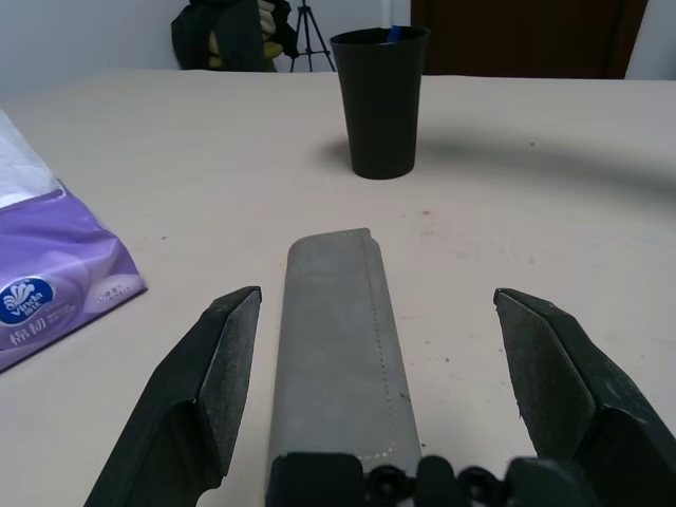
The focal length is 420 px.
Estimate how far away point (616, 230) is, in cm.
27.7
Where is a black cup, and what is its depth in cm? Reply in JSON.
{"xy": [378, 71], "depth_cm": 31.3}
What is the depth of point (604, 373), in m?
0.078
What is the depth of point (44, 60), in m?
1.223
